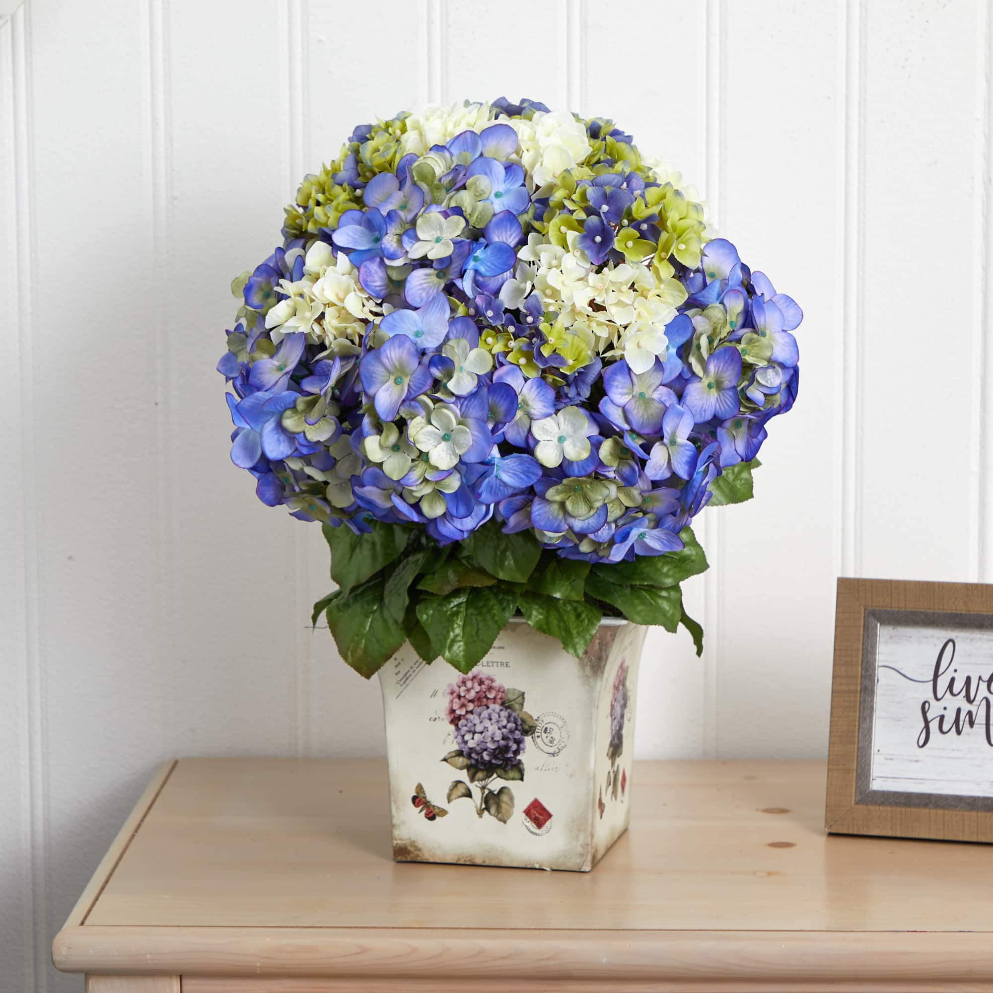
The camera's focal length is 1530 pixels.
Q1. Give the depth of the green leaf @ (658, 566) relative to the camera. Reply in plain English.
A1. Maybe 116.7 centimeters.

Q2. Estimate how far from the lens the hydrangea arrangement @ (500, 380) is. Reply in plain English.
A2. It's roughly 106.0 centimeters from the lens.

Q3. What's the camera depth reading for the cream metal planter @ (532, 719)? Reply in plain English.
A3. Depth: 118.0 centimeters.

